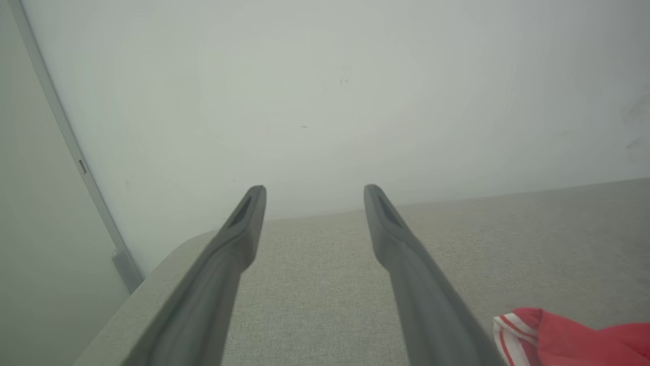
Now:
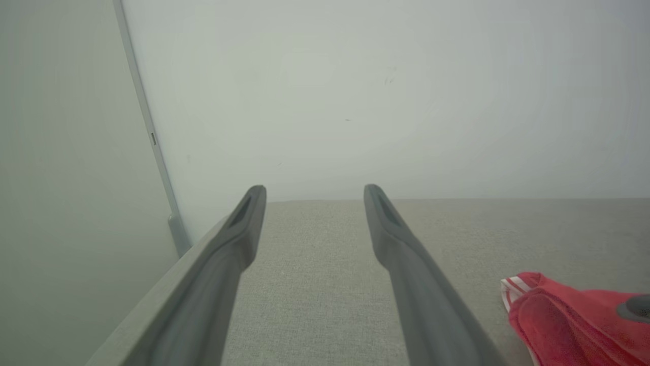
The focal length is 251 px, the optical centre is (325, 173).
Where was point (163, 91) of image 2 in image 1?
[87, 110]
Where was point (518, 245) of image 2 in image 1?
[497, 260]
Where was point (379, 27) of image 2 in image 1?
[327, 24]
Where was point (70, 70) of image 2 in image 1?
out of view
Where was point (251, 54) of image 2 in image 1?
[186, 61]
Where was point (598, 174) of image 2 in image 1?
[563, 162]
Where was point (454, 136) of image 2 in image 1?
[418, 136]
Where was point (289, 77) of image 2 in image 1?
[232, 84]
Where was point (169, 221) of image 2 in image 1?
[114, 258]
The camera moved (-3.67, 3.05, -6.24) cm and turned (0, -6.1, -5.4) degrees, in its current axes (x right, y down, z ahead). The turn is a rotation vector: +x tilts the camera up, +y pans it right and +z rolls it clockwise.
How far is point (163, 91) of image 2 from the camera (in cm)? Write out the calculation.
Match in image 1: (87, 110)
Lens distortion: too large to triangulate
Estimated depth ~ 71.9 cm
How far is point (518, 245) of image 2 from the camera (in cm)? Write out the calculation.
Match in image 1: (497, 260)
Lens distortion: small
Corrected for the turn = (497, 260) rotated by (0, 6.1, 5.4) degrees = (529, 286)
Parallax in y = 286 - 245 = 41 px
Pixels from centre = 286 - 173 = 113 px
Depth = (focal length * move down - pixels from centre * move ahead) / parallax = (251 * 3.05 - 113 * (-6.24)) / 41 = (765.55 - (-705.12)) / 41 = 1470.67 / 41 = 35.9 cm
